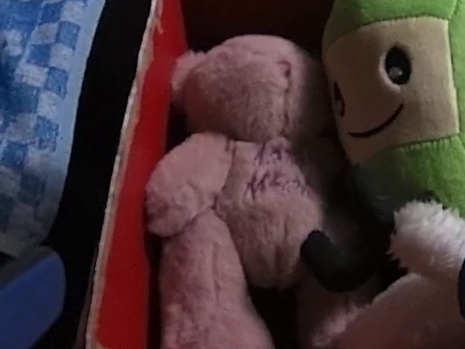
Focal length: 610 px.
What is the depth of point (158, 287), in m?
0.23
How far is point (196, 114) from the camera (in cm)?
25.6
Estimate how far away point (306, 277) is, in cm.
23.9
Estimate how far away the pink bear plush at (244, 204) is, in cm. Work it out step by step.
Actual size ≈ 6.9 cm
Edge pixels: (148, 182), (324, 223)
Size in the image = sqrt((324 - 148)^2 + (223 - 182)^2) = 181 px
Distance = focal length * actual size / size in the image = 610 * 6.9 / 181 = 23.3 cm
